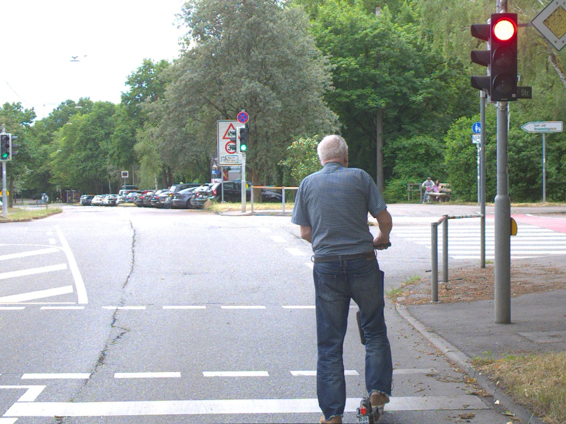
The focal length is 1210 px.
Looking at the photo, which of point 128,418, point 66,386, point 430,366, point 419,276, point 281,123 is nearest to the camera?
point 128,418

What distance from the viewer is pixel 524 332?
11.7 meters

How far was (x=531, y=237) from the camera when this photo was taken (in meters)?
27.1

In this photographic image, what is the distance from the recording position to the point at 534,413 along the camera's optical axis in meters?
7.66

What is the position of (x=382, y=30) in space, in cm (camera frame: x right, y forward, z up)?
(498, 6062, 904)

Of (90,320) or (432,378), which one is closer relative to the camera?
(432,378)

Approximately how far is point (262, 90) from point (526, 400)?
140ft

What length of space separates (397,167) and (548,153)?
2185cm

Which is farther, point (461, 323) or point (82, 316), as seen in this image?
point (82, 316)

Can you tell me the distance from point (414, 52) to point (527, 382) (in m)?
53.5

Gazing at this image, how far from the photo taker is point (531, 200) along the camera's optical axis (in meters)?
44.2

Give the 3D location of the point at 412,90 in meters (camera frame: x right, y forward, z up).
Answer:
(6.51, 60.71, 6.05)

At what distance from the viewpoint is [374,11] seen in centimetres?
6395

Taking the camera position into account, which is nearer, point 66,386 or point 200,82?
point 66,386

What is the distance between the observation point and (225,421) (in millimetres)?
7882

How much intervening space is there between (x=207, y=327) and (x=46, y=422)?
16.2 feet

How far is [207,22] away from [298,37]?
4.17 m

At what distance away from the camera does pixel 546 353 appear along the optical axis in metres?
10.4

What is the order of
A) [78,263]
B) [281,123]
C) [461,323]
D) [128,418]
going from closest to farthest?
[128,418], [461,323], [78,263], [281,123]

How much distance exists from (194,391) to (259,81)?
42399 millimetres

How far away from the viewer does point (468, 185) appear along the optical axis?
4902 centimetres

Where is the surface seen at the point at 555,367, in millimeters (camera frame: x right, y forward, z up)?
(1934, 8571, -1099)

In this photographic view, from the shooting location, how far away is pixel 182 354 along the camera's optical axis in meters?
10.8
